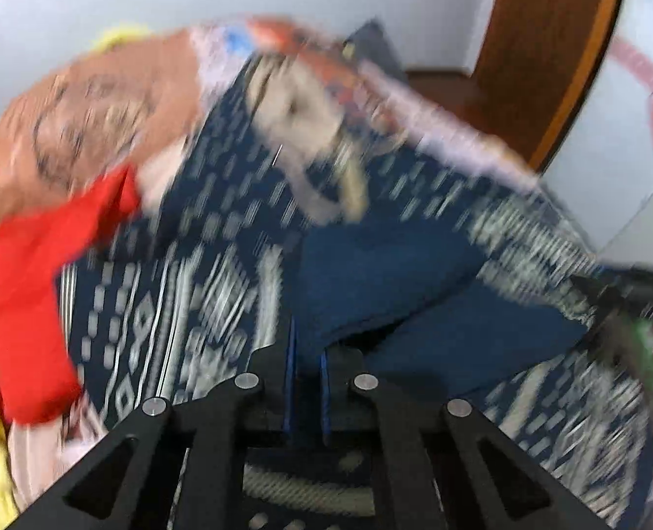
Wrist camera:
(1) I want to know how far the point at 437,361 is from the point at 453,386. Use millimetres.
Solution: About 21 millimetres
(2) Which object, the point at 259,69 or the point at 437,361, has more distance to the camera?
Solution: The point at 259,69
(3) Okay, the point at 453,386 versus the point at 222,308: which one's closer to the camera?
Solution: The point at 453,386
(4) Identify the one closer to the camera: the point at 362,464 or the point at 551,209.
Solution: The point at 362,464
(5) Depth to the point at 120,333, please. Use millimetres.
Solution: About 164 millimetres
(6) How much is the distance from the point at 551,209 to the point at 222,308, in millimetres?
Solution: About 344 millimetres
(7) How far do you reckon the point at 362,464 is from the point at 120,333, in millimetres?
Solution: About 175 millimetres
